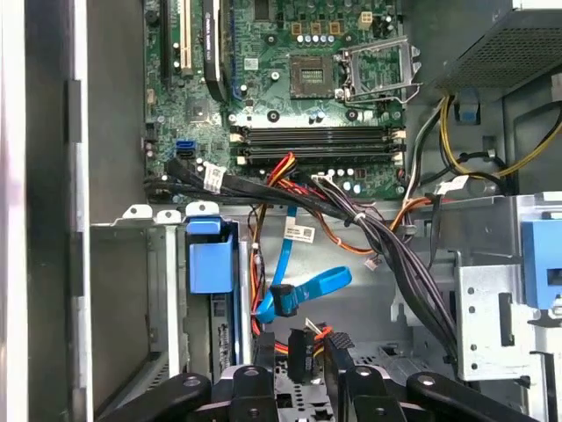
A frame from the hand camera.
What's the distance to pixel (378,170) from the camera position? About 33.8 centimeters
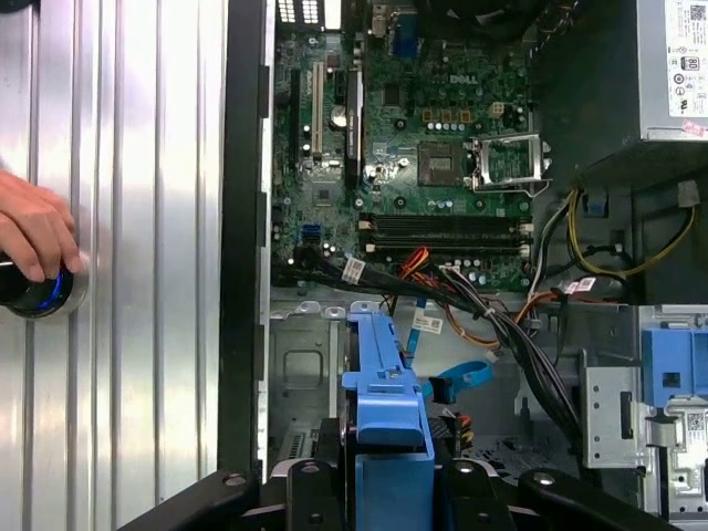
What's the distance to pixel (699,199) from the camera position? About 34.4 centimeters
